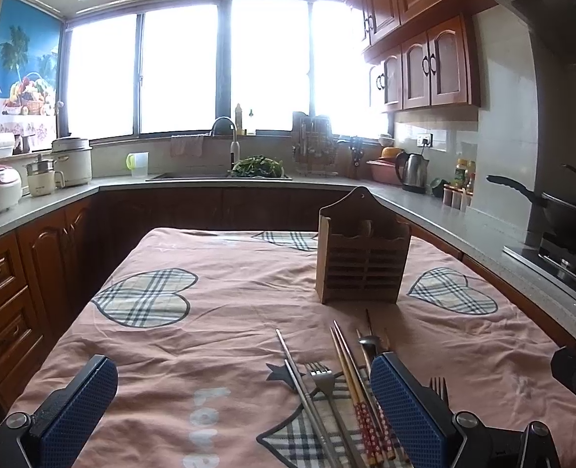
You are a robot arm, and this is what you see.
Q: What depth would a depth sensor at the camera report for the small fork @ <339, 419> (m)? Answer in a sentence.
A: It's 0.26 metres away.
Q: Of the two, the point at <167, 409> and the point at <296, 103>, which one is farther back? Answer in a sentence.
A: The point at <296, 103> lies farther out.
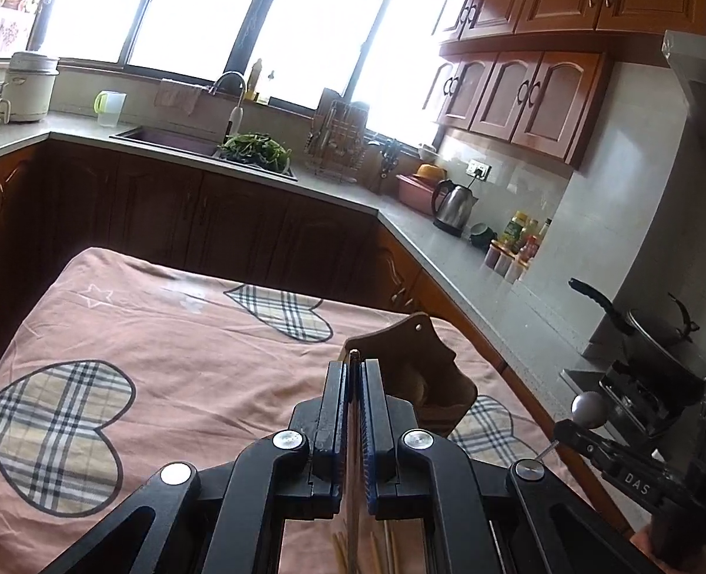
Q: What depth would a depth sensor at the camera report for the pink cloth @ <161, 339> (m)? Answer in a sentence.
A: It's 0.44 metres away.
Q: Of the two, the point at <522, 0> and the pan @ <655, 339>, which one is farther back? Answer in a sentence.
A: The point at <522, 0> lies farther out.
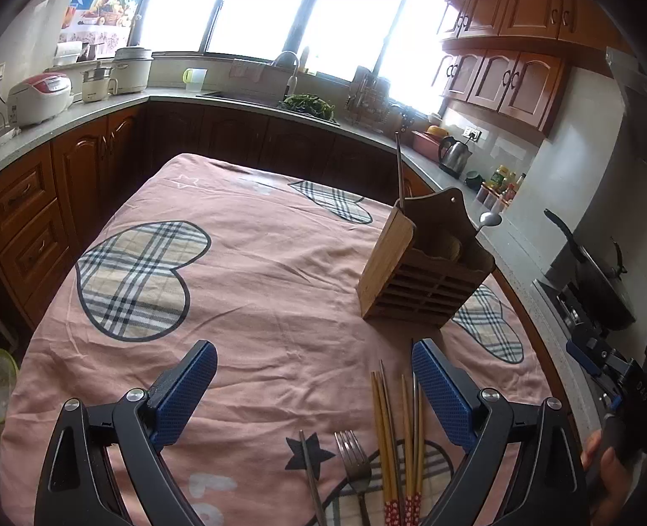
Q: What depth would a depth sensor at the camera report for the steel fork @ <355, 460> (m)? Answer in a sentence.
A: It's 0.18 metres away.
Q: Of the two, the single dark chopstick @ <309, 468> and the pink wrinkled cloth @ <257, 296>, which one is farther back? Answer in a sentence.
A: The pink wrinkled cloth lies farther out.
